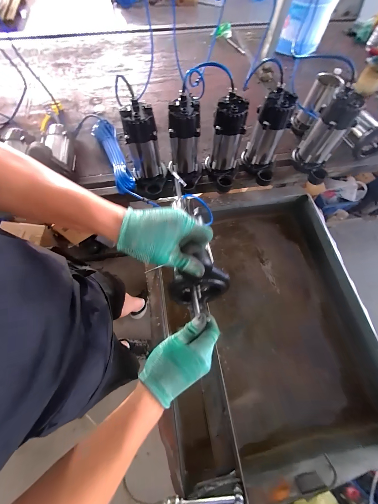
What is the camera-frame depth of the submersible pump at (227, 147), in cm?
64.3
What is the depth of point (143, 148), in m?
0.587
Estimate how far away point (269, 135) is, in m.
0.591
